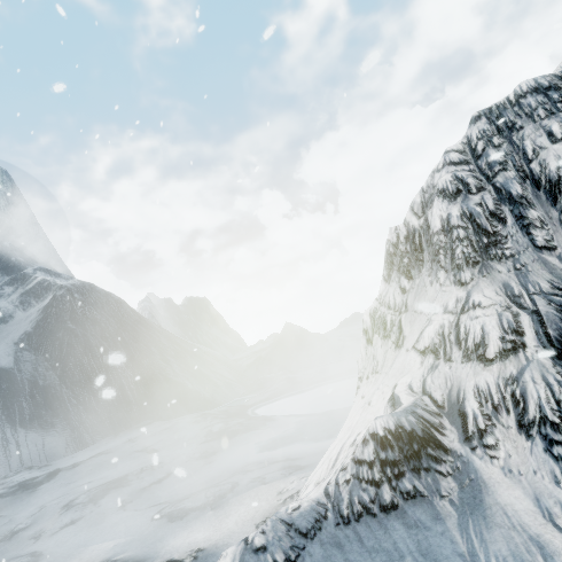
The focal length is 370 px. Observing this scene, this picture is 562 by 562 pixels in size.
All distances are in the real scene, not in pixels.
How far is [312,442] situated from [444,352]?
240 inches

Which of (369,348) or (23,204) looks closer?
(369,348)

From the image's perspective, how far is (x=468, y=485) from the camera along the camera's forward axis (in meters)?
2.46

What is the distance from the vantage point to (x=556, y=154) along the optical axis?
166 inches

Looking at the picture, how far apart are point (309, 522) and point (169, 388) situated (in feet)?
66.4

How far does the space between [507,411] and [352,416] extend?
1.83m

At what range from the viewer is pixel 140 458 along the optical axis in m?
11.6

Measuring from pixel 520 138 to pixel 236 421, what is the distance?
11.1 metres

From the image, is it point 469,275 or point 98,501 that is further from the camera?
point 98,501

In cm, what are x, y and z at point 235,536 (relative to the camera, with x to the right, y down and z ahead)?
(-59, 331, 458)

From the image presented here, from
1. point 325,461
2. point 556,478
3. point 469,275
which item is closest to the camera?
point 556,478

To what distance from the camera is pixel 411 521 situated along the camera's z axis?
2.35m

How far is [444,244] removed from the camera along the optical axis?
435 centimetres

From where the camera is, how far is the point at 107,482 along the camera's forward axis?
9056mm

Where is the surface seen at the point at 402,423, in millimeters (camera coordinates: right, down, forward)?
(942, 1124, 2839)

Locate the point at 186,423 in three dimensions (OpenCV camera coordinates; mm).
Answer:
(-3854, 5846, 14578)

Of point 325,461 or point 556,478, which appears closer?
point 556,478

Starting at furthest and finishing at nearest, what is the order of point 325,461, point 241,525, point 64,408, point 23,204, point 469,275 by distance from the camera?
point 23,204
point 64,408
point 241,525
point 469,275
point 325,461

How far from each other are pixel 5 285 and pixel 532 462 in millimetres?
36013

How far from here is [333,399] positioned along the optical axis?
559 inches

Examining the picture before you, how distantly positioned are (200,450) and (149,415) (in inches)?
407

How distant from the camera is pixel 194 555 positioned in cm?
438

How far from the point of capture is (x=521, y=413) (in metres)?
2.67
